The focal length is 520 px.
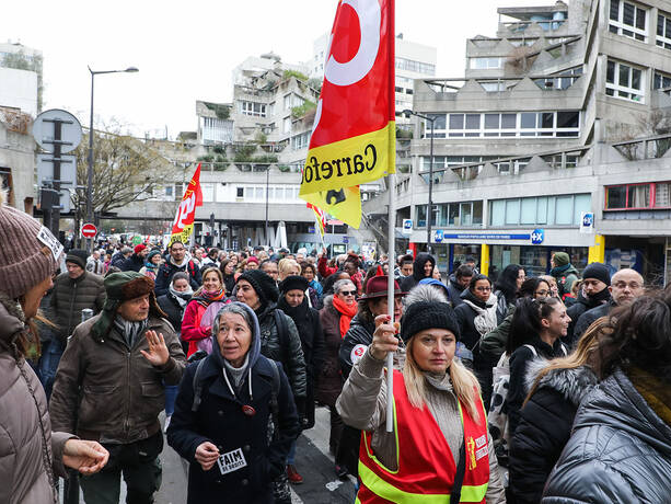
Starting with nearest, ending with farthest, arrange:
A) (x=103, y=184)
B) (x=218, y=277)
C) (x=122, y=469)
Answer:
(x=122, y=469) → (x=218, y=277) → (x=103, y=184)

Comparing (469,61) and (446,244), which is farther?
(469,61)

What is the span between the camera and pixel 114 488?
356 centimetres

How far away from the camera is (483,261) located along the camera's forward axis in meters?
34.4

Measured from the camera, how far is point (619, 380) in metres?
1.66

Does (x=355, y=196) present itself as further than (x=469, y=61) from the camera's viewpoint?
No

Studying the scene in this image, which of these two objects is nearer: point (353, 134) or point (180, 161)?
point (353, 134)

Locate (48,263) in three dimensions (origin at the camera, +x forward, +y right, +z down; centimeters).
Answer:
(184, -102, 4)

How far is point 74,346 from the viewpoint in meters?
3.55

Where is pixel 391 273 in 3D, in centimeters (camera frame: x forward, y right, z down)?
(272, 29, 11)

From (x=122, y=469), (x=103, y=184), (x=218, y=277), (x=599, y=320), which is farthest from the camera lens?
(x=103, y=184)

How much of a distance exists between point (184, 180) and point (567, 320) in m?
54.8

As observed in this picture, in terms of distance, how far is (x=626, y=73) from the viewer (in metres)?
32.7

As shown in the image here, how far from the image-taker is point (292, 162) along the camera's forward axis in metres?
62.3

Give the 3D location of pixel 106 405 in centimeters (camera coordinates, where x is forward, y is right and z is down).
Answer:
(348, -153, 103)

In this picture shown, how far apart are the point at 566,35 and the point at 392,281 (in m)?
66.0

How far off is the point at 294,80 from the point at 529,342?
7115 centimetres

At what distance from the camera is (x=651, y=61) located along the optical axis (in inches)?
1304

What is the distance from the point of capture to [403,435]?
258cm

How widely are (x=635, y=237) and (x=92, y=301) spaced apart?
27.5 metres

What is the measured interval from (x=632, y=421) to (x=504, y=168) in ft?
112

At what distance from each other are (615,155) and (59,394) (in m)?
28.3

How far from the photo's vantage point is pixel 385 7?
2.94 metres
